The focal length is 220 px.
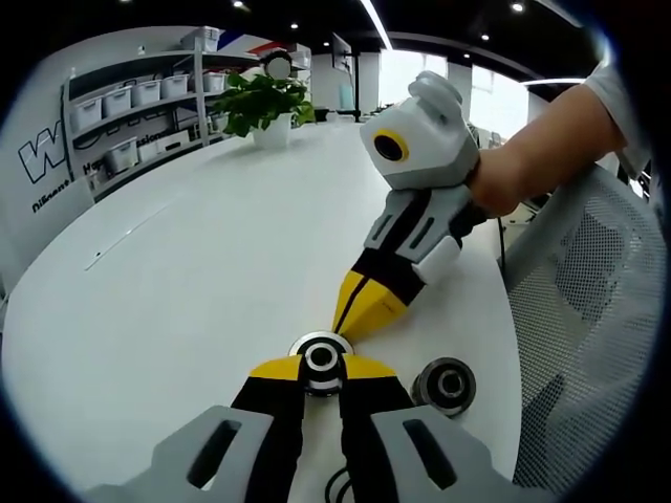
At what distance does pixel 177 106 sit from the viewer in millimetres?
1690

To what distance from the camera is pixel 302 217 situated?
29.7 centimetres

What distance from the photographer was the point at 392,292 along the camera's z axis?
0.426 feet

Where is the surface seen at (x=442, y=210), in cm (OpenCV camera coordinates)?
(7.3, -2.9, 13.0)

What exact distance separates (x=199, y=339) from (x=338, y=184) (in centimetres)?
33.6

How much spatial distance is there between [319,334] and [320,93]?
17.837 ft

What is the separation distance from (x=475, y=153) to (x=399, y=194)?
0.077m

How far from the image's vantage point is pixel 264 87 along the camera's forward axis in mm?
549

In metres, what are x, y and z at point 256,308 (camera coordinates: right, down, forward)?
(-0.063, 0.045, 0.176)

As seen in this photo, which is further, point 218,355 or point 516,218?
point 516,218

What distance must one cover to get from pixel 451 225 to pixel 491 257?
171mm

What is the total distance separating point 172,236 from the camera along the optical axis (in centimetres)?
26.8

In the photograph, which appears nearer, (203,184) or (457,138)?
(457,138)

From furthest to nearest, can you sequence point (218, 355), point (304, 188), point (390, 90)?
1. point (390, 90)
2. point (304, 188)
3. point (218, 355)

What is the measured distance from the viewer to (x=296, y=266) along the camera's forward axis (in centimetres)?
21.8

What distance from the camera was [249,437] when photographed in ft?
0.145

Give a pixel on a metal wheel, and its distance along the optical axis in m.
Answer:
[320, 358], 0.125 m

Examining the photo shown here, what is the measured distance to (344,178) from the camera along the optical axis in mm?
423
